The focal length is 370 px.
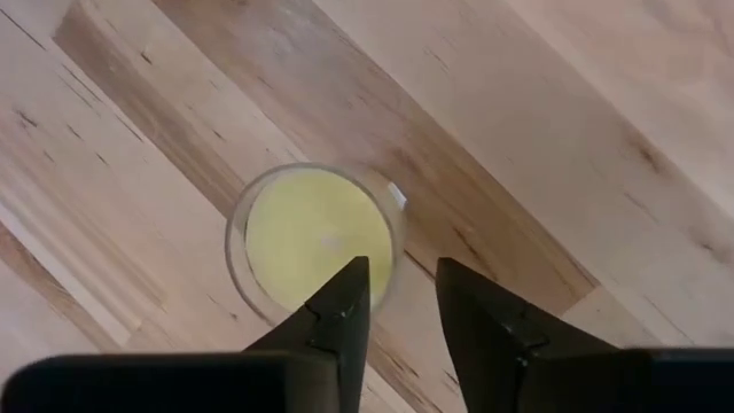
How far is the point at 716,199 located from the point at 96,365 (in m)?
0.168

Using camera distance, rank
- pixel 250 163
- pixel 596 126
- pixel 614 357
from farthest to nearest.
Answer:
pixel 250 163 → pixel 596 126 → pixel 614 357

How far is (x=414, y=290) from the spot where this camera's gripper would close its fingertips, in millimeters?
40

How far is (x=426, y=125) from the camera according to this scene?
0.137 m

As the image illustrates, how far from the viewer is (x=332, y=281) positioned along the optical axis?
87mm

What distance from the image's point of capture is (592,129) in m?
0.127

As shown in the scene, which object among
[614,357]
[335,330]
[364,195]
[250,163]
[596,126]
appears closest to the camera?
[614,357]

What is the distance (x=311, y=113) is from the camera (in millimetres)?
144

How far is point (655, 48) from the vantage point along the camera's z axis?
0.121 meters

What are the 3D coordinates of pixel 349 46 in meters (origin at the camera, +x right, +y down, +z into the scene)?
(-0.009, -0.061, 0.138)

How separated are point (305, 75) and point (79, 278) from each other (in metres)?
0.146

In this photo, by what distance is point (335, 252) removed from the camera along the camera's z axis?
4.25 inches

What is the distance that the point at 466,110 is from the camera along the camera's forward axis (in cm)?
13.4

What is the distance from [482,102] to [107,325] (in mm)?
196

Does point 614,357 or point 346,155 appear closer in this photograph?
point 614,357

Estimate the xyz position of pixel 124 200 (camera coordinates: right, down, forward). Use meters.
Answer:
(-0.111, -0.004, 0.165)

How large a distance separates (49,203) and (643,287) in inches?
10.02

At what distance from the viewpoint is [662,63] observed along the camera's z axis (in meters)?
0.121

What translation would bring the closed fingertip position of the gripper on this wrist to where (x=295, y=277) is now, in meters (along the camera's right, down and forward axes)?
(-0.034, 0.002, 0.002)

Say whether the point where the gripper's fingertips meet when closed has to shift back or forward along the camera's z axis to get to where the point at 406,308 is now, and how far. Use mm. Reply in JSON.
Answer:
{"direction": "forward", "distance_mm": 39}

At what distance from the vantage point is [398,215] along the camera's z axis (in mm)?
141

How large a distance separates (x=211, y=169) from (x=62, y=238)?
88 mm

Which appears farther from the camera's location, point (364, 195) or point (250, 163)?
point (250, 163)

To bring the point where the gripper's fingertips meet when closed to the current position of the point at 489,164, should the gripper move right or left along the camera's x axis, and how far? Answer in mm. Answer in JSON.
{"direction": "right", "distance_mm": 32}

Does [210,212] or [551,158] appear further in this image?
[210,212]

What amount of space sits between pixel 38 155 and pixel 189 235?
0.277ft

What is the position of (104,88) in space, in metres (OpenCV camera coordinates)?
(-0.116, -0.052, 0.159)
